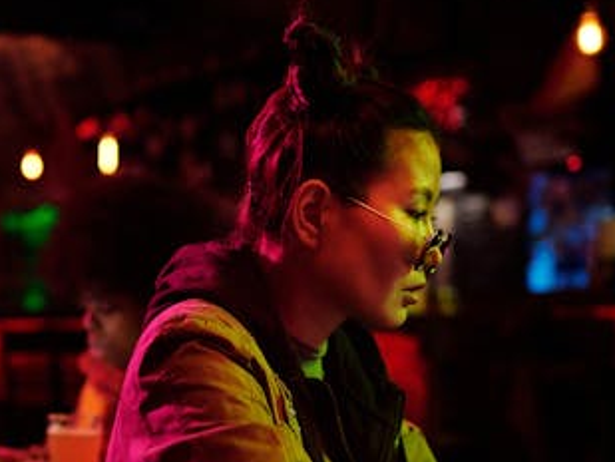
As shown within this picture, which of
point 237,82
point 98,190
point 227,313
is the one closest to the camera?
point 227,313

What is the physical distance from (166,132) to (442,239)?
35.5ft

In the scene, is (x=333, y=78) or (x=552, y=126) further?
(x=552, y=126)

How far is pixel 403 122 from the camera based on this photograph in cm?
180

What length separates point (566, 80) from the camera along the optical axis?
1080cm

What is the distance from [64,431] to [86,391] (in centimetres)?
80

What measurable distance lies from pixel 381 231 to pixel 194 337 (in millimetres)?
295

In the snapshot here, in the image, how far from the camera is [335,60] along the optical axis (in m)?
1.80

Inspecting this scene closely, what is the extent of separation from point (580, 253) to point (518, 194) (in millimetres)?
714

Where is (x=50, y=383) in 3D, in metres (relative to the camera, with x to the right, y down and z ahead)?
(-1.80, 1.07, 10.00)

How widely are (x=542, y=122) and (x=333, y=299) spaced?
10041mm

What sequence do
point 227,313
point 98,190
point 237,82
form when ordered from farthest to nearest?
point 237,82, point 98,190, point 227,313

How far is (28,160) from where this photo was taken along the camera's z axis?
1187 centimetres

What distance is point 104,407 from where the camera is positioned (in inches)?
133

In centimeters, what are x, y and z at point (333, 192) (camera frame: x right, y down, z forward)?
(3, -5, 177)

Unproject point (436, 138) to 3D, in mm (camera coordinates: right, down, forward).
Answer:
(162, -117, 1870)

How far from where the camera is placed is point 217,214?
11.3 feet

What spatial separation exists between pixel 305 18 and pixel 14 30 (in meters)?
7.59

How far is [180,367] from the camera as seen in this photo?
1580mm

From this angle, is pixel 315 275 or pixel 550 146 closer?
pixel 315 275

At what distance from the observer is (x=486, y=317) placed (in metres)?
8.46

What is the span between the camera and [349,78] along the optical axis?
1.82 metres

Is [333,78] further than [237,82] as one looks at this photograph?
No
